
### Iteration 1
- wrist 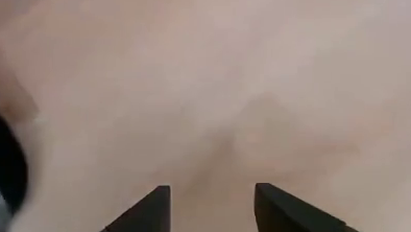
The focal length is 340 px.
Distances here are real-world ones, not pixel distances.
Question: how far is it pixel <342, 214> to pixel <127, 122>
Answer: 101 mm

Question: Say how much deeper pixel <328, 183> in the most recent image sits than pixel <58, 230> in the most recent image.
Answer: 22 mm

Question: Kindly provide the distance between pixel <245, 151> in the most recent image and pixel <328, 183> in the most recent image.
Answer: 40 mm


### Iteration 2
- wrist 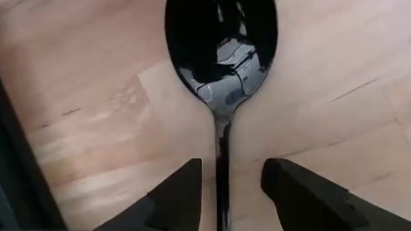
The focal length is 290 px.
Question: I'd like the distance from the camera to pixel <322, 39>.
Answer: 105 mm

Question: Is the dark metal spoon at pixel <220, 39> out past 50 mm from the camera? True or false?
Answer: True

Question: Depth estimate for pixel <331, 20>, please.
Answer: 104 mm

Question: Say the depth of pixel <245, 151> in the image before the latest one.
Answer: 144 mm

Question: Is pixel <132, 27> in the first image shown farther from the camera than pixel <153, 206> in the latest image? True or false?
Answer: True


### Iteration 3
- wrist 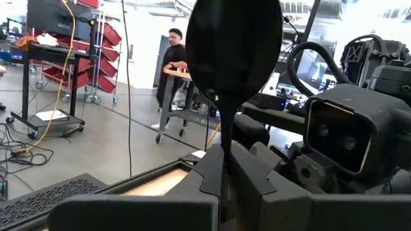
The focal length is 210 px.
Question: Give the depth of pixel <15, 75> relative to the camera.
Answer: 3794 mm

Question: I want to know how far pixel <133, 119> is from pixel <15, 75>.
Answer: 2423 mm

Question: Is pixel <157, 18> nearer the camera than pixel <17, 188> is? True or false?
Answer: False

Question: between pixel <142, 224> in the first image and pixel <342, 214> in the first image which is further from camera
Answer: Pixel <342, 214> in the first image

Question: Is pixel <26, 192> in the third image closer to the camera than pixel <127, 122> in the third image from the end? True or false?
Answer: False


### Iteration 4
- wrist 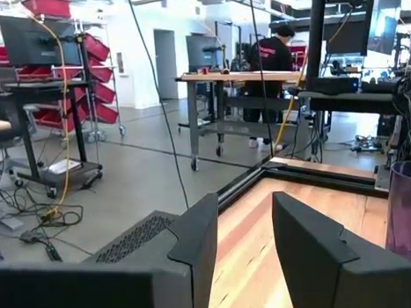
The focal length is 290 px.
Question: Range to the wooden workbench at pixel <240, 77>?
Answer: 2536 mm

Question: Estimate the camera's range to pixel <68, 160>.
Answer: 2913 mm

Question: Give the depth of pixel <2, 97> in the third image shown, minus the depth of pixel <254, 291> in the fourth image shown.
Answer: 2532 mm

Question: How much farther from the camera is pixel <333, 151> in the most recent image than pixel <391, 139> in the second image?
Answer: 3417 mm

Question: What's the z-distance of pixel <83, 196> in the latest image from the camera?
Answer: 2626 mm

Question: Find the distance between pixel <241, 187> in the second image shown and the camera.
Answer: 112 mm

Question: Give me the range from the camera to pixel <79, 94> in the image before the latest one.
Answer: 3801 mm

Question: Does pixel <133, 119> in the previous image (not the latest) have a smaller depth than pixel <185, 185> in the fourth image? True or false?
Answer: False

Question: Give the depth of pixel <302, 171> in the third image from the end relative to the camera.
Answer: 87 mm

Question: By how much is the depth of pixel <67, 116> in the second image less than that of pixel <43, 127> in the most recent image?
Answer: 4138 mm

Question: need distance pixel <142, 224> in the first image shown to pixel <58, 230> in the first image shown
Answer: 74 mm

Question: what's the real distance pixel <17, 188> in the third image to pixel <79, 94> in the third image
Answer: 2682 mm

